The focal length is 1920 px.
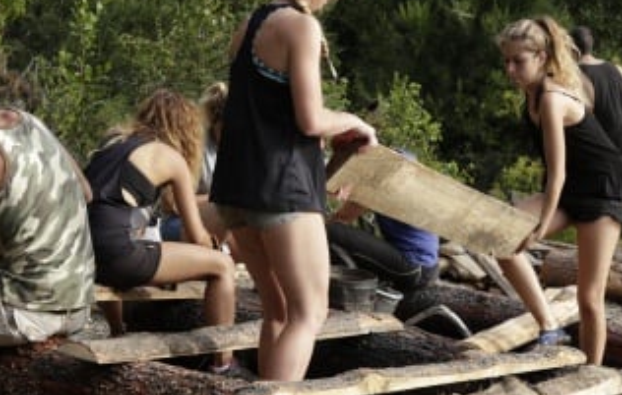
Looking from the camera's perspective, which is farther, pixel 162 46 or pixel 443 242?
pixel 162 46

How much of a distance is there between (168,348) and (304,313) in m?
0.85

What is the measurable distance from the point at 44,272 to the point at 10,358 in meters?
0.43

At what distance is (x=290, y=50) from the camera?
7281 mm

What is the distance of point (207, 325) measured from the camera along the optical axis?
9534 mm

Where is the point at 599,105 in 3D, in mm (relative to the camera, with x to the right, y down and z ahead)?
(1567, -503, 10418)

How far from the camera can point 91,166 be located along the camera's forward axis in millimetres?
9276

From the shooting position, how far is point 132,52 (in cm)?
1644

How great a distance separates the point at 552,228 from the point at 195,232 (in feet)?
5.70

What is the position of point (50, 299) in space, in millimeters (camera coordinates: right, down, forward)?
(-1105, 434, 8130)

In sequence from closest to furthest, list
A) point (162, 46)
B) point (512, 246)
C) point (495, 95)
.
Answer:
point (512, 246), point (162, 46), point (495, 95)

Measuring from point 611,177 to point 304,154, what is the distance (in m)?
2.38

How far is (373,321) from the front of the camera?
935 cm

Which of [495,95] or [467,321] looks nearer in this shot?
[467,321]

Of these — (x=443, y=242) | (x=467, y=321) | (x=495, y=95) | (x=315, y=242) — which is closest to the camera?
(x=315, y=242)

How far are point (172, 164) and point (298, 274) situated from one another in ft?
6.12

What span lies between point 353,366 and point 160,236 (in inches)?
52.7

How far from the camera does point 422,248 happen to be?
1108cm

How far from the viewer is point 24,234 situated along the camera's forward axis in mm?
8013

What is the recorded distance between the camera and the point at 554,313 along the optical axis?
1074 cm

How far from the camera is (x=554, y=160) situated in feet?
29.9

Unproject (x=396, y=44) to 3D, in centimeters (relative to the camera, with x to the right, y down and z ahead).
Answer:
(87, -157, 1959)

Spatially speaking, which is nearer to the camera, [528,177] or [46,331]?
[46,331]
